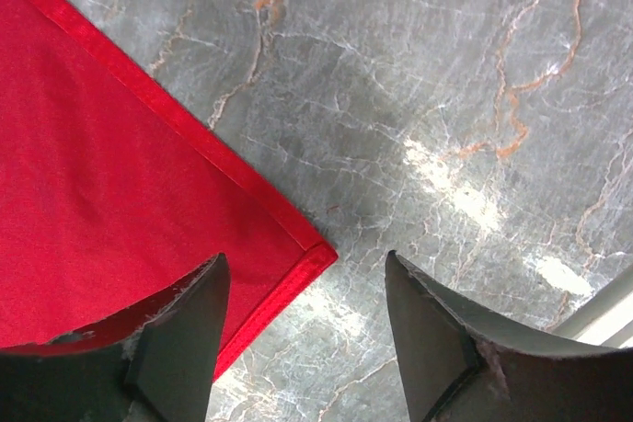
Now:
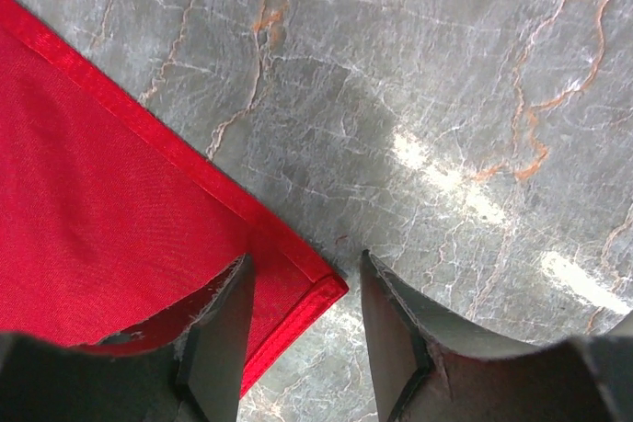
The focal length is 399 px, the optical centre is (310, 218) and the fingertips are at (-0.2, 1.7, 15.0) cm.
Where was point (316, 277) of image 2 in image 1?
[307, 246]
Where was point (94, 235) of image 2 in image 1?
[100, 199]
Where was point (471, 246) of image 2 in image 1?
[454, 220]
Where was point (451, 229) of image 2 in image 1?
[435, 203]
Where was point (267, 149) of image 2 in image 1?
[265, 121]
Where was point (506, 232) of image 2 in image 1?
[487, 207]
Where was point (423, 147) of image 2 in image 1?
[411, 123]
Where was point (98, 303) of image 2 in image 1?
[103, 265]
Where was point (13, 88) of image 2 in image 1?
[31, 56]
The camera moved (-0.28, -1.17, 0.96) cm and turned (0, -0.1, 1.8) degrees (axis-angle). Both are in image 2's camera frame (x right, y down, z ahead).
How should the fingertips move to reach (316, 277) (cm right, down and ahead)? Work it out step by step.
Same point in image 1: (307, 246)
Lens distortion: small
With the camera's turn undone = (307, 246) rotated by (0, 0.1, -1.8) degrees = (309, 246)
Disparity in y = 246 - 277 = -31 px
Pixels from centre = 246 - 218 = 28 px
Depth = (focal length * move down - pixels from centre * move ahead) / disparity = (399 * (-1.17) - 28 * 0.96) / (-31) = (-466.83 - 26.88) / (-31) = -493.71 / (-31) = 15.9 cm
Right of the camera = (x - centre x) * depth / focal length = (316 - 310) * 15.9 / 399 = 0.2 cm
Down from the camera = (y - centre y) * depth / focal length = (277 - 218) * 15.9 / 399 = 2.4 cm
From the fingertips = (right, down, depth) - fingertips = (0.2, 2.4, 15.9) - (-0.2, 1.7, 15.0) = (0.4, 0.7, 0.9) cm
Between the fingers? maybe
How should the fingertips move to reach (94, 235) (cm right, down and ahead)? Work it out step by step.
Same point in image 1: (100, 199)
Lens distortion: small
With the camera's turn undone = (100, 199) rotated by (0, 0.1, -1.8) degrees = (100, 206)
Disparity in y = 206 - 235 = -29 px
Pixels from centre = 206 - 218 = -12 px
Depth = (focal length * move down - pixels from centre * move ahead) / disparity = (399 * (-1.17) - (-12) * 0.96) / (-29) = (-466.83 - (-11.52)) / (-29) = -455.31 / (-29) = 15.7 cm
Right of the camera = (x - centre x) * depth / focal length = (94 - 310) * 15.7 / 399 = -8.5 cm
Down from the camera = (y - centre y) * depth / focal length = (235 - 218) * 15.7 / 399 = 0.7 cm
From the fingertips = (right, down, depth) - fingertips = (-8.5, 0.7, 15.7) - (-0.2, 1.7, 15.0) = (-8.3, -1.0, 0.7) cm
Between the fingers? no
